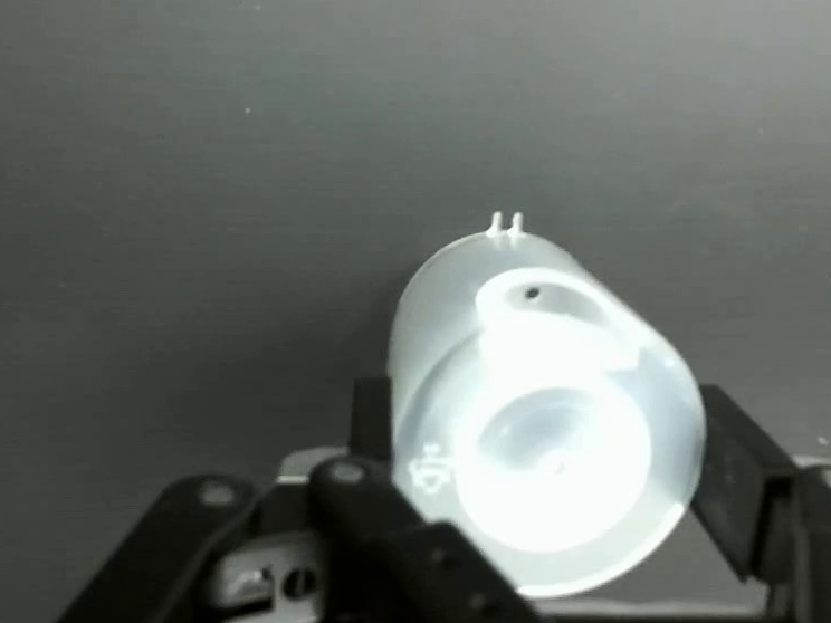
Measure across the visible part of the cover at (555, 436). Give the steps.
True size ≈ 8.1 cm
Edge pixels: (400, 299), (667, 535)
Size in the image = √((667 - 400)² + (535 - 299)²) = 356 px
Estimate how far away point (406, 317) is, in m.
0.193
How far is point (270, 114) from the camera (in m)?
0.199
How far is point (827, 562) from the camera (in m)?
0.096
